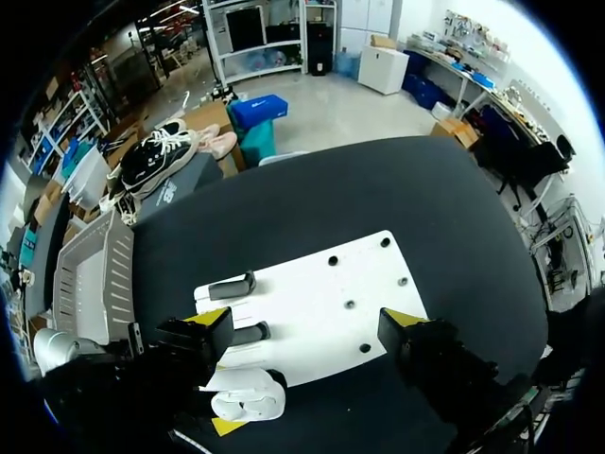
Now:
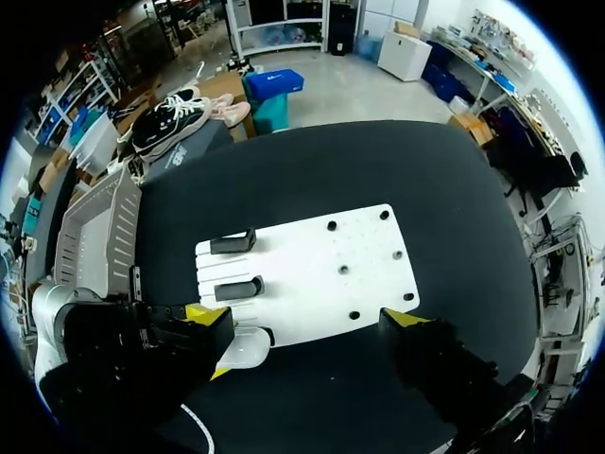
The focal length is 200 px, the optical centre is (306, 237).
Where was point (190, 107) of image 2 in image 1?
[177, 141]
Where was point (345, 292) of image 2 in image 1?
[353, 326]
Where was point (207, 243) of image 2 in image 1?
[205, 288]
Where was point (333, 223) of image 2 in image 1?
[334, 258]
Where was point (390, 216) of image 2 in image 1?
[391, 242]
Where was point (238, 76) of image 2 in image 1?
[223, 105]
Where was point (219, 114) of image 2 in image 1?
[207, 147]
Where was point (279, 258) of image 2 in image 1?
[282, 299]
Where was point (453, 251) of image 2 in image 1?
[456, 266]
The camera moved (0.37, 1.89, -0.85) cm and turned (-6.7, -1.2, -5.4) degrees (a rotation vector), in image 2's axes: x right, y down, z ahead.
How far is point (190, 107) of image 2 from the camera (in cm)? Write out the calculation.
Match in image 1: (177, 141)
Lens distortion: too large to triangulate
Estimated depth ≈ 45.5 cm
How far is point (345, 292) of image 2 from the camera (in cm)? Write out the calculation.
Match in image 1: (353, 326)
Lens distortion: too large to triangulate
Estimated depth ≈ 24.5 cm
